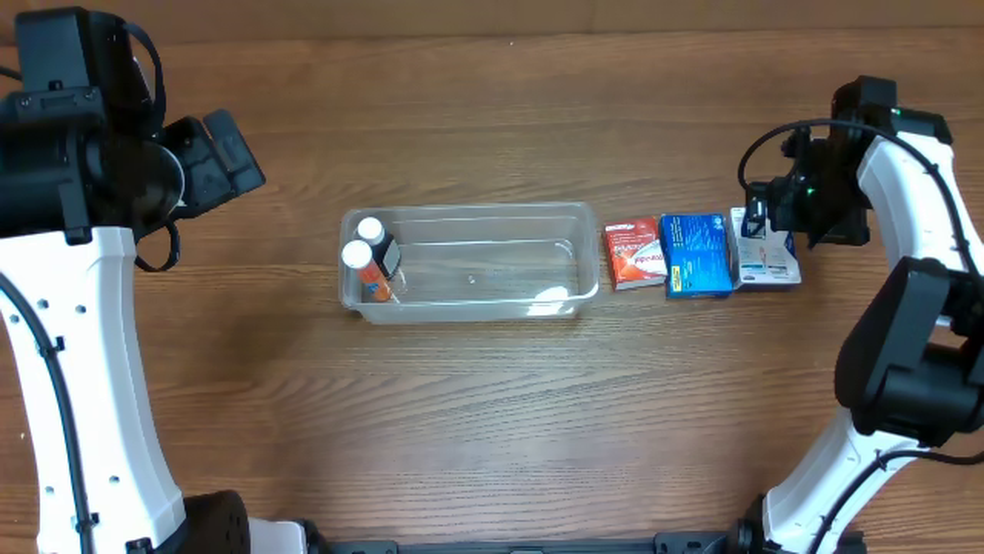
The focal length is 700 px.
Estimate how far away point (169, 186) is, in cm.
49.4
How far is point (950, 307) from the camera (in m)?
0.515
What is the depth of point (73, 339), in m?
0.366
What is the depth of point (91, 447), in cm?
36.9
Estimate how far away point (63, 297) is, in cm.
36.3
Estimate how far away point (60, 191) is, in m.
0.359
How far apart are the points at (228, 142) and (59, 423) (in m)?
0.269
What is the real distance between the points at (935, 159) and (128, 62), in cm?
62.7
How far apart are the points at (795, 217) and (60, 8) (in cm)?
72.3
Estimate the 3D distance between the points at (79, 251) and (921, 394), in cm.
55.0
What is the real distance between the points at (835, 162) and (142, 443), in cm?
64.0
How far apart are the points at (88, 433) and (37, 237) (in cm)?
10.5
